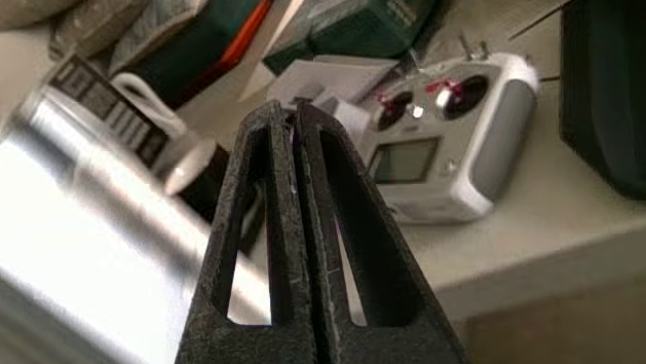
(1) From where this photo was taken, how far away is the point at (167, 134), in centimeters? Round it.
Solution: 124 centimeters
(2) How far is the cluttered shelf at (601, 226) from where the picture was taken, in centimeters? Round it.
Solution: 45 centimeters
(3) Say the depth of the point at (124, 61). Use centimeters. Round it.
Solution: 151 centimeters
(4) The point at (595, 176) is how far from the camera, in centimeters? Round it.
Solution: 48 centimeters
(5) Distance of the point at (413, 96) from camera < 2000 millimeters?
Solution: Yes
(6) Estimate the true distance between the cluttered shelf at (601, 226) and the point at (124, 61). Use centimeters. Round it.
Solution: 128 centimeters
